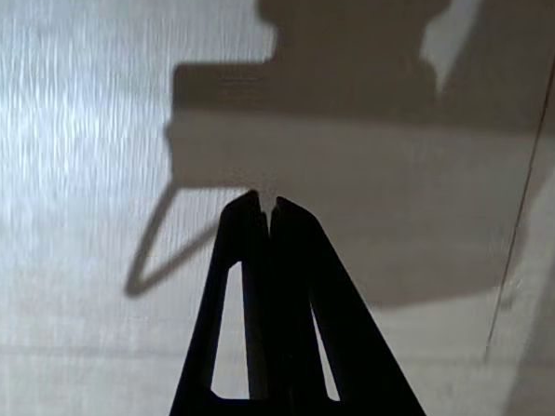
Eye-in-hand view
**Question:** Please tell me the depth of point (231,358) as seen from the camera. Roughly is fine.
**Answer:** 29 centimetres

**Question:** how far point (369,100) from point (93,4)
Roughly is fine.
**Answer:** 13 centimetres

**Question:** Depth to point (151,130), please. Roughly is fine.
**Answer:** 27 centimetres

